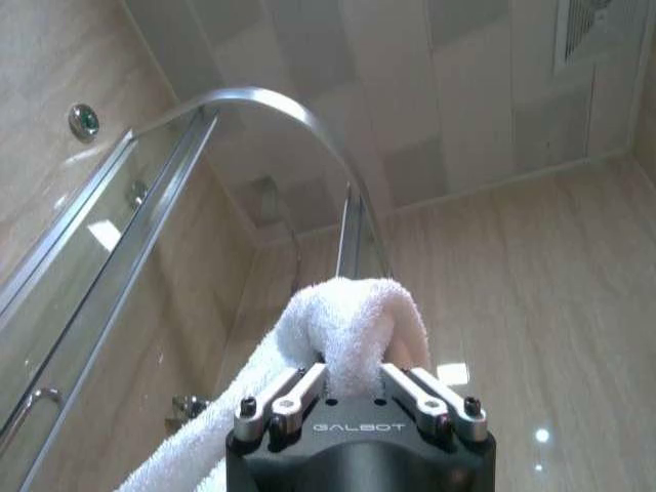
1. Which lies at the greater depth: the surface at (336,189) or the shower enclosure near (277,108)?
the surface at (336,189)
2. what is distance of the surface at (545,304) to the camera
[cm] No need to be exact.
around 131cm
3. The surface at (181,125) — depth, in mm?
around 1340mm
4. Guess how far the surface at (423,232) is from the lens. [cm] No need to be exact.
around 175cm
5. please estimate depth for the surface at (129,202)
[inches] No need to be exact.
around 53in
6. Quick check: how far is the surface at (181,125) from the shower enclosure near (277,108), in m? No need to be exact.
around 0.43m
